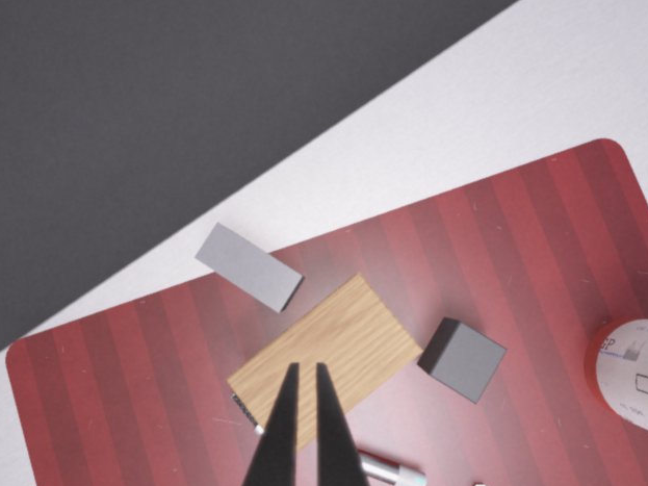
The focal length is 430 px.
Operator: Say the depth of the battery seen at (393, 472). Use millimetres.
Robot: It's 288 mm away.
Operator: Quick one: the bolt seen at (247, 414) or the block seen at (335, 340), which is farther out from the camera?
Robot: It's the bolt.
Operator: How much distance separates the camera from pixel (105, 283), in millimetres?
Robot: Roughly 320 mm.
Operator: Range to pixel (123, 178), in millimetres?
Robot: It's roughly 1043 mm from the lens.
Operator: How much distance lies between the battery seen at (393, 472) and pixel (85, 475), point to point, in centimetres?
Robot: Roughly 21.8 cm.
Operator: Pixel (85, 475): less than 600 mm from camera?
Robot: yep
